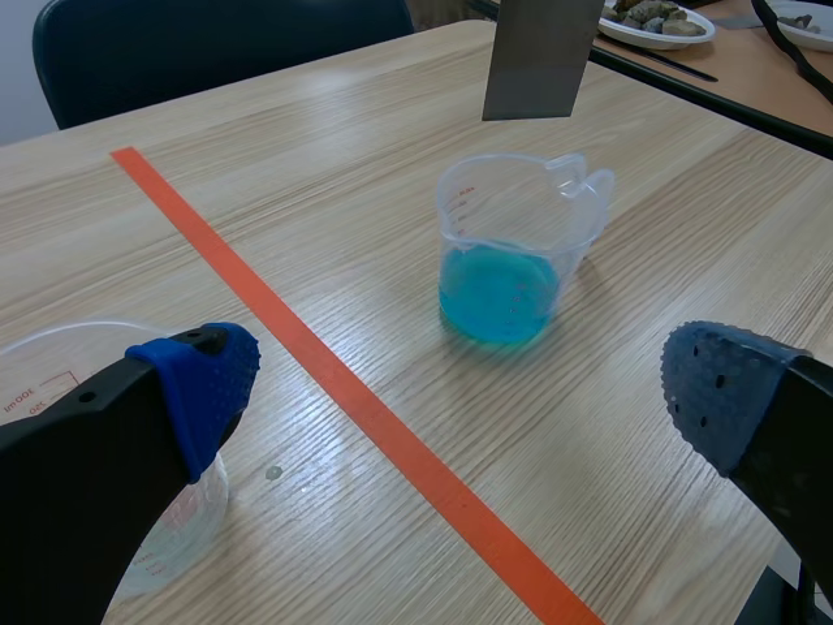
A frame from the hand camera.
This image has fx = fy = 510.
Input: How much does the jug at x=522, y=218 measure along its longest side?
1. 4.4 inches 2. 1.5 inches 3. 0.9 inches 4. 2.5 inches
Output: 1
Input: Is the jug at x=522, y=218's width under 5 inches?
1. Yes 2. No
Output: 1
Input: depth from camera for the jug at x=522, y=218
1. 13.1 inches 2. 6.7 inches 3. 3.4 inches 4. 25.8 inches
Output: 1
